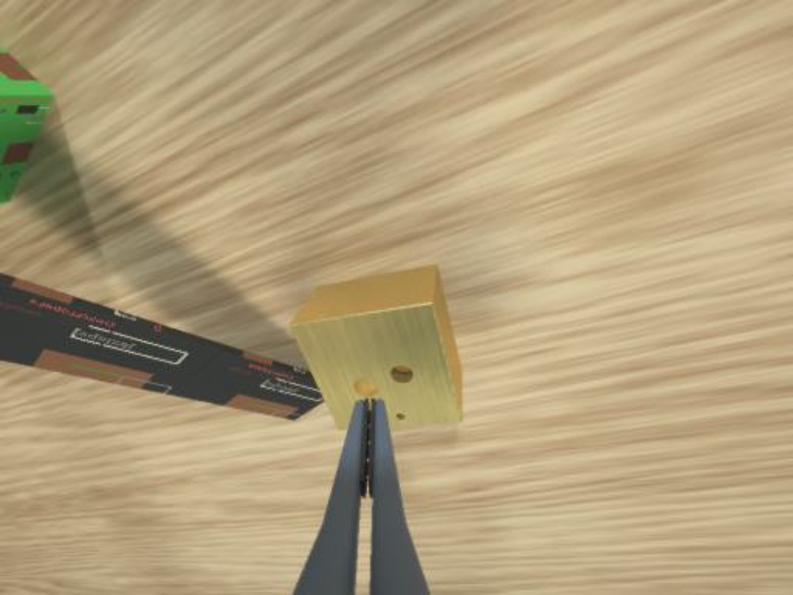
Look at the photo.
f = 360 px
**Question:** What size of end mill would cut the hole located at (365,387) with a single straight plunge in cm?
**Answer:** 1.2

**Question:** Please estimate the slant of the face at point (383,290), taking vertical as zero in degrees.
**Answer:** 0

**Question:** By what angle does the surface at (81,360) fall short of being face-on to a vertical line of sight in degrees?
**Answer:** 27

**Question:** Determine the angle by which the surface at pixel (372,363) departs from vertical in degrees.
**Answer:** 90

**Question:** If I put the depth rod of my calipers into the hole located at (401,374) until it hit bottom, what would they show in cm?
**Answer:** 0.7

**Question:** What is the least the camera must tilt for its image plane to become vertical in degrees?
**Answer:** 59

